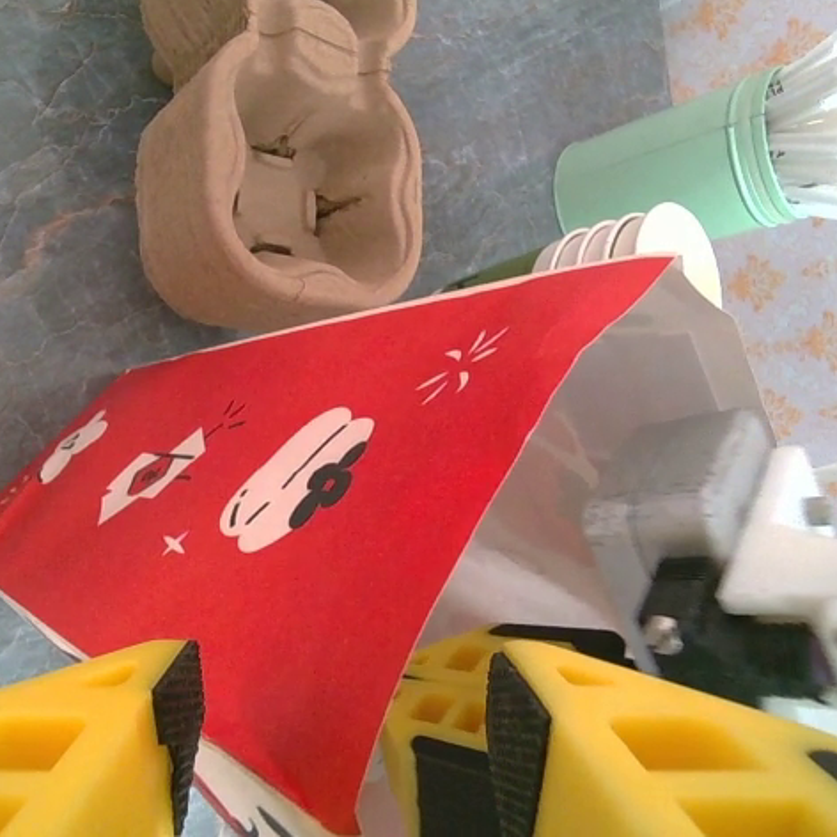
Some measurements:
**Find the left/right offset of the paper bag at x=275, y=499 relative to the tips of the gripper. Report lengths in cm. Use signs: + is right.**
-1.3

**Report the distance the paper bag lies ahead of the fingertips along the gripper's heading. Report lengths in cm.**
4.3

